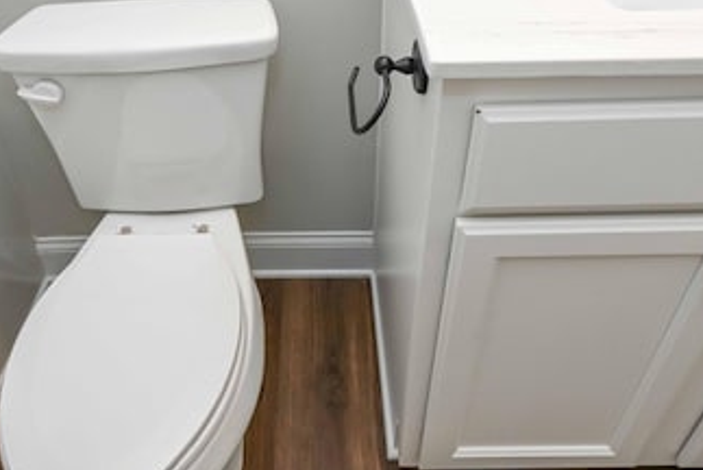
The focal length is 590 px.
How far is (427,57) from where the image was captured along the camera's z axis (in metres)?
0.55

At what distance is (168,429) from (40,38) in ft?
2.12

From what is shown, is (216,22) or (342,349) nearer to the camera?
(216,22)

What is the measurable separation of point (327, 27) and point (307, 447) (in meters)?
0.83

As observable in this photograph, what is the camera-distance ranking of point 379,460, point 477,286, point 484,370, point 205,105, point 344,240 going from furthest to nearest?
point 344,240, point 379,460, point 205,105, point 484,370, point 477,286

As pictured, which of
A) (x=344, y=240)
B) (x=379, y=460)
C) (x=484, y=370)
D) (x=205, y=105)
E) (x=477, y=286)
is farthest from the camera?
(x=344, y=240)

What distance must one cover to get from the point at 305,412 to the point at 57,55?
827mm

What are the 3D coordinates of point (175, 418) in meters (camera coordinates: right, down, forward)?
(-0.23, 0.23, 0.84)

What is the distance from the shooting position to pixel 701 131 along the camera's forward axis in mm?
584

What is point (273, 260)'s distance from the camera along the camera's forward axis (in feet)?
5.08

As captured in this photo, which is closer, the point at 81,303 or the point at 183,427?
the point at 183,427

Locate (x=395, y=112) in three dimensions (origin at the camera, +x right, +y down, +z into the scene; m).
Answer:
(0.08, -0.22, 1.01)

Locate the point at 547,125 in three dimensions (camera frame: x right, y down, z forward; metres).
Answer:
(0.20, -0.11, 0.58)

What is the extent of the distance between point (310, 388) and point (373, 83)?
670 millimetres

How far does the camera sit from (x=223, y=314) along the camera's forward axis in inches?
37.5

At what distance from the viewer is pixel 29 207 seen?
56.9 inches

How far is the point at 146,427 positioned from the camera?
2.73 ft

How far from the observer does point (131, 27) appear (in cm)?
99

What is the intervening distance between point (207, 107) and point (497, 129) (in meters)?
0.60

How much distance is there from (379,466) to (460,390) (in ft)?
1.30

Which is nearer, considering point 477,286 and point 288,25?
point 477,286

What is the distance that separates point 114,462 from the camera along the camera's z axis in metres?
0.80

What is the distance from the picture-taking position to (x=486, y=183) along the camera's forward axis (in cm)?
64
